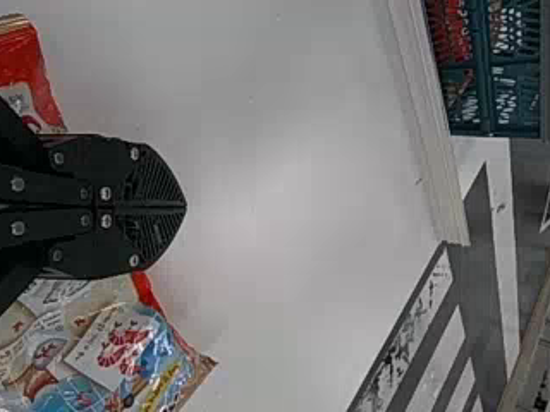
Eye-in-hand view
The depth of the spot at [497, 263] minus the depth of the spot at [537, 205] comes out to -824 mm.
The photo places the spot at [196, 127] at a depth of 244 mm.
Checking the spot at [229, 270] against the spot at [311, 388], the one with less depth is the spot at [229, 270].
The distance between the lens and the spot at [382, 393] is 2290 mm.
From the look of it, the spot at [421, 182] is 480 mm from the camera.
